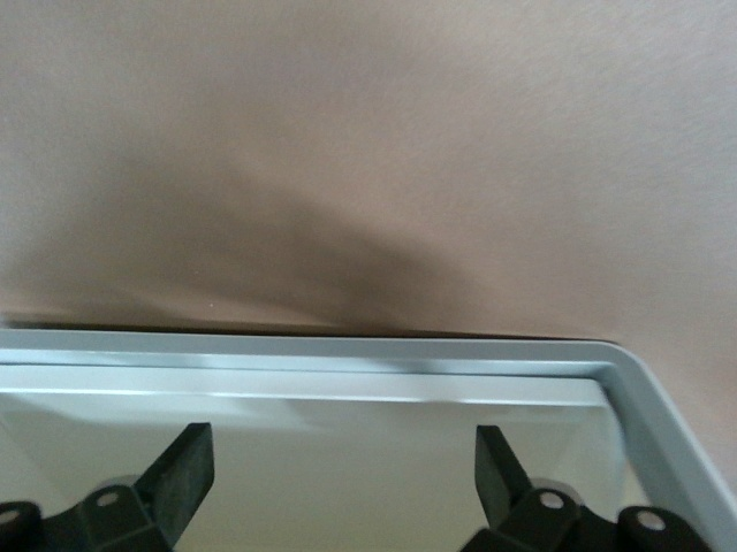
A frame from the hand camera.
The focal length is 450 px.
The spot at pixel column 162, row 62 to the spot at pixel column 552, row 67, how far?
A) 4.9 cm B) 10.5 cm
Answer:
B) 10.5 cm
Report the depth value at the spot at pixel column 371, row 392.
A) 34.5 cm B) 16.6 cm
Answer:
B) 16.6 cm
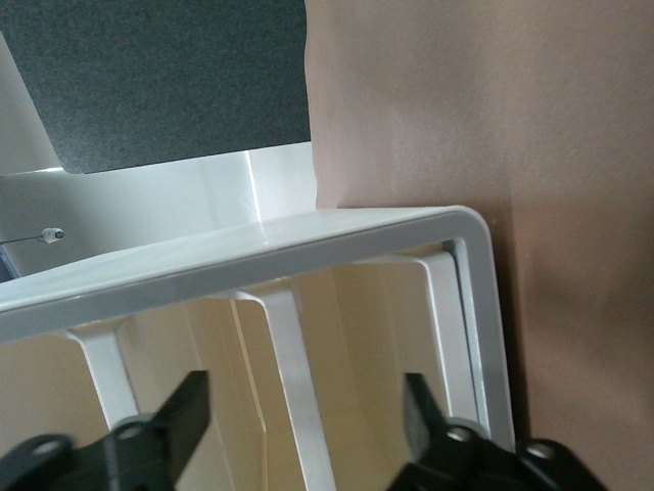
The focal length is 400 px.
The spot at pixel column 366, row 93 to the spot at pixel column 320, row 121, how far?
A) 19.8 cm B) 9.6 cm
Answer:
A) 19.8 cm
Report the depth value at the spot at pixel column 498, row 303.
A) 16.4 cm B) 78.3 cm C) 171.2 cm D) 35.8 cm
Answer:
A) 16.4 cm
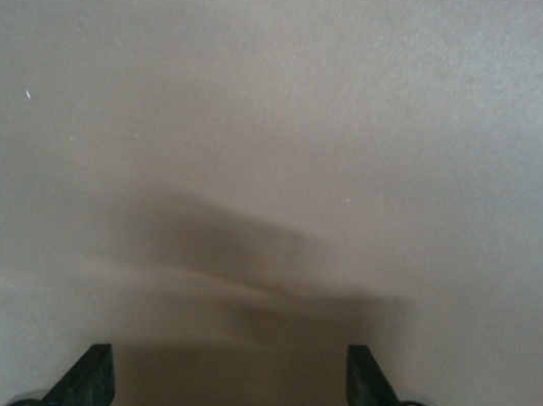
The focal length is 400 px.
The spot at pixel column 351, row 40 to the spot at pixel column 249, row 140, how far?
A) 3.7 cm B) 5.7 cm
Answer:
B) 5.7 cm
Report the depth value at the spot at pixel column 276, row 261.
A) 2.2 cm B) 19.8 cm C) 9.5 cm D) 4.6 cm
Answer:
B) 19.8 cm
